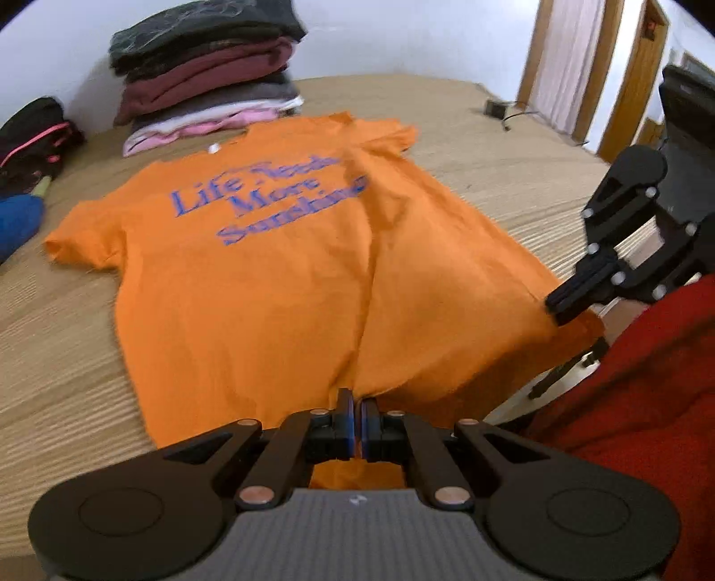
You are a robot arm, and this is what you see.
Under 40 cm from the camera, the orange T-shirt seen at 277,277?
Yes.
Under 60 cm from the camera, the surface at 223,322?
Yes.
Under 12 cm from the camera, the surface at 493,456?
Yes.
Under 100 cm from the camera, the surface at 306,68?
Yes.
